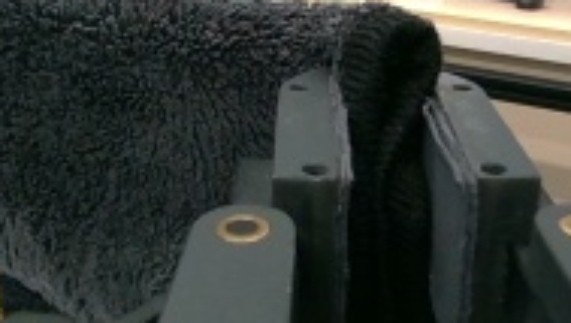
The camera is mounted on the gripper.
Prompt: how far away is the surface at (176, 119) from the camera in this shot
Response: The surface at (176, 119) is at a depth of 0.109 m.

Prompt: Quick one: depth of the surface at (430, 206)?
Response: From the lens, the surface at (430, 206) is about 0.092 m away.

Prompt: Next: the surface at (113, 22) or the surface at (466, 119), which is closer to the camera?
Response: In this photo, of the surface at (113, 22) and the surface at (466, 119), the one closer to the camera is the surface at (466, 119).

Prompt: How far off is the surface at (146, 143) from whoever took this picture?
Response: Measured from the camera, the surface at (146, 143) is 0.115 m away.

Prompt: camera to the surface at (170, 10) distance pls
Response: Measured from the camera, the surface at (170, 10) is 0.107 m away.

